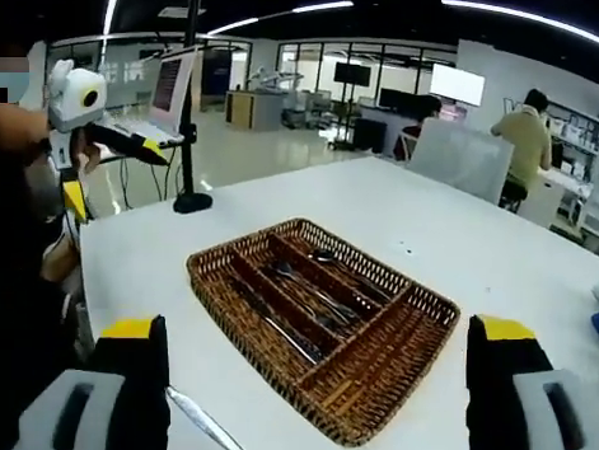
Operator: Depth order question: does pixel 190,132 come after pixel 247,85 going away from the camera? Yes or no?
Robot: No.
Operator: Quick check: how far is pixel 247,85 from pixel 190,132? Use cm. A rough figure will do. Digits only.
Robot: 567
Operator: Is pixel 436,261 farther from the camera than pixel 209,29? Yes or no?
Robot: No.
